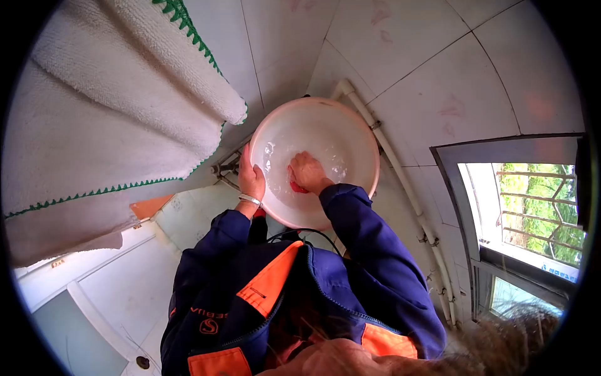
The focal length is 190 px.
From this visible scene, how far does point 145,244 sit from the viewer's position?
1024mm

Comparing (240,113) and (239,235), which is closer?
(240,113)

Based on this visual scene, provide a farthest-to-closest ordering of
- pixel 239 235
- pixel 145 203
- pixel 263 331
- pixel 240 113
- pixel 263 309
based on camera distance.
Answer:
pixel 145 203 > pixel 239 235 > pixel 240 113 > pixel 263 309 > pixel 263 331

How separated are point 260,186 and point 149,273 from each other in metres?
1.110

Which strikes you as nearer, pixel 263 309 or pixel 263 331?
pixel 263 331

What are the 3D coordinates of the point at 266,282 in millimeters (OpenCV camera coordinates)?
(-36, 117, 204)

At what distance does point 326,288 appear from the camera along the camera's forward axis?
221 mm

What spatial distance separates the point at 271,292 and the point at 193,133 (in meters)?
0.222

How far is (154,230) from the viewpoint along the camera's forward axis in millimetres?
1168

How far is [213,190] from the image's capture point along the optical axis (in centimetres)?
121.3

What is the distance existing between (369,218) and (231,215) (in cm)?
28.9

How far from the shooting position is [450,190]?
1.146 feet

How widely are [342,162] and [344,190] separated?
0.507ft

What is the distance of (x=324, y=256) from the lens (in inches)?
10.63

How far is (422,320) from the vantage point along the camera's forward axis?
0.144m

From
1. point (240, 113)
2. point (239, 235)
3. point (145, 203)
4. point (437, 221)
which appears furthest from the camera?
point (145, 203)

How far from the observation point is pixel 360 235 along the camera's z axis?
35.2 centimetres

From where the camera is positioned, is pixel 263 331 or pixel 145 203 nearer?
pixel 263 331

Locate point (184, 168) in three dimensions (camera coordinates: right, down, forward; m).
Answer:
(-0.239, -0.029, 0.361)

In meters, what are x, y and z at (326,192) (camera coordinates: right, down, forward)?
(0.074, 0.024, 0.474)

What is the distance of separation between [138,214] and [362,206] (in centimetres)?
166.1

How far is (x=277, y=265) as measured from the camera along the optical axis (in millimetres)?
230

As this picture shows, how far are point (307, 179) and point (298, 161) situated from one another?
2.20 inches
